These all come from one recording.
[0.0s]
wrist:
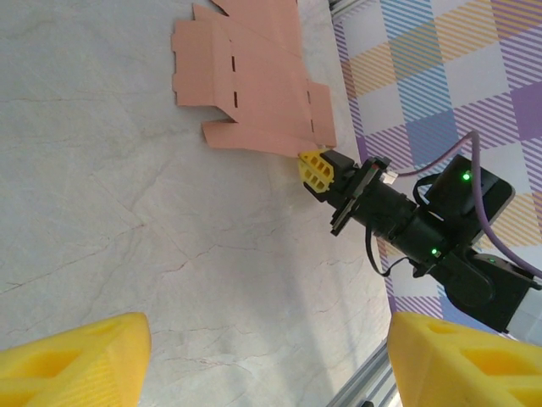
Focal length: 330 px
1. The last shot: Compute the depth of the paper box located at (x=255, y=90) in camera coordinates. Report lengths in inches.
16.4
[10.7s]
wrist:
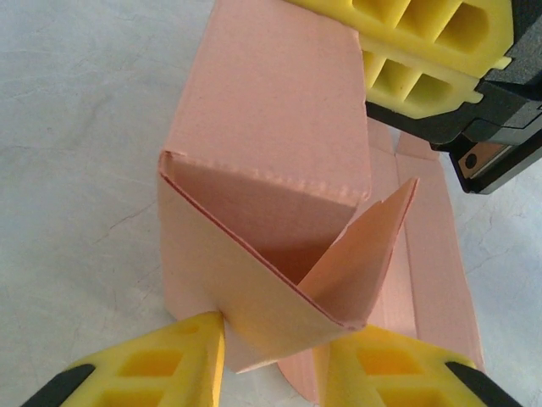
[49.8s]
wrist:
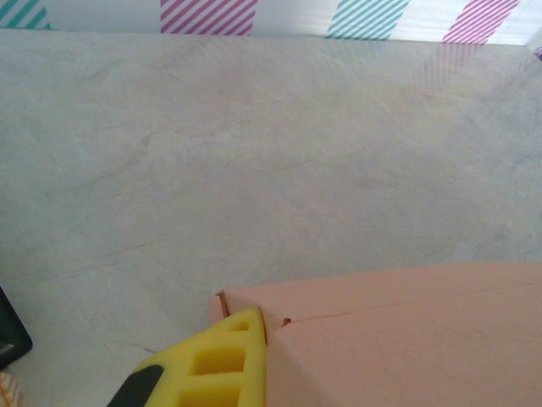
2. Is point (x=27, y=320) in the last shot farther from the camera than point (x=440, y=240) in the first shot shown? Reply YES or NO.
NO
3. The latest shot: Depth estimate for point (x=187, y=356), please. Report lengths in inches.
2.6
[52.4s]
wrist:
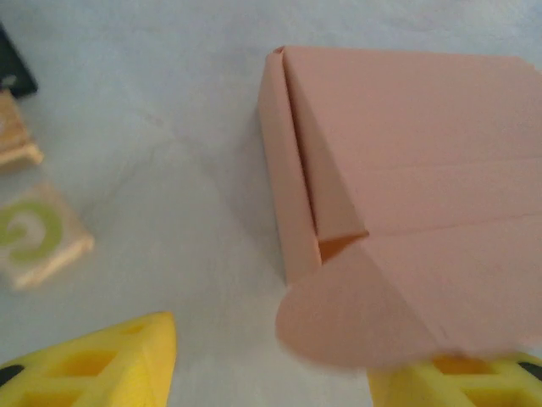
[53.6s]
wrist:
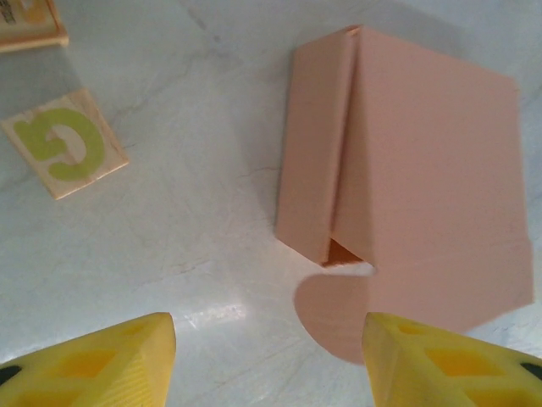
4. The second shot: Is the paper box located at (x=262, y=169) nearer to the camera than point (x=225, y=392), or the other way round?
paper box located at (x=262, y=169)
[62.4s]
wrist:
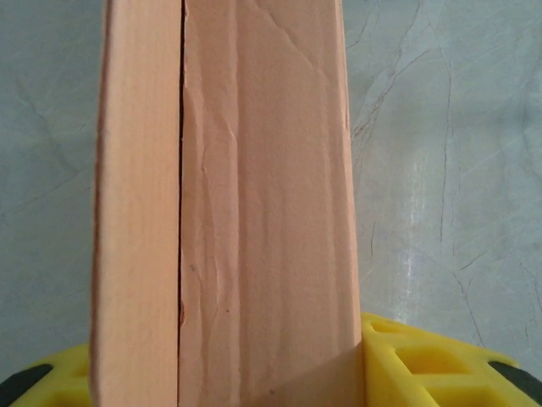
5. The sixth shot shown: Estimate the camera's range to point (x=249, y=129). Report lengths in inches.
3.2
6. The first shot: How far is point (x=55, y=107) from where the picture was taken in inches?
9.8
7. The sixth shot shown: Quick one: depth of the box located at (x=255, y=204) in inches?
3.1
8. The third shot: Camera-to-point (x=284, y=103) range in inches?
11.3
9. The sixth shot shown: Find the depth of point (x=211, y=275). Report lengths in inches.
3.0
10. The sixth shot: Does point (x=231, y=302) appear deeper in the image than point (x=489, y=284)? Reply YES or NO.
NO
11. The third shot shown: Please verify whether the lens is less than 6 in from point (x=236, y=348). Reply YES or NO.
YES
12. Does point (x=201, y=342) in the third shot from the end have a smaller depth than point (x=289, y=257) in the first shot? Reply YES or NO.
YES
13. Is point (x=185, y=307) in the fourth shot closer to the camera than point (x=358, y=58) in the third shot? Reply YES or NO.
YES
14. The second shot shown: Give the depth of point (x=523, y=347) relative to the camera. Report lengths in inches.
8.7
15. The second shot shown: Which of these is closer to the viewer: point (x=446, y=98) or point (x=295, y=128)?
point (x=295, y=128)
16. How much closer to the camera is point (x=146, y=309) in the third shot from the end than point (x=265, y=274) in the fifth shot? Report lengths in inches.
2.2
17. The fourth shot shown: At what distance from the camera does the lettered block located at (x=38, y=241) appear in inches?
4.9
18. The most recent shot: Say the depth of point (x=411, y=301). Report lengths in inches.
6.9
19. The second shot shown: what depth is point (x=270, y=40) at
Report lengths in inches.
3.1
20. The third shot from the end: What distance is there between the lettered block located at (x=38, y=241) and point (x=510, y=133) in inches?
7.5
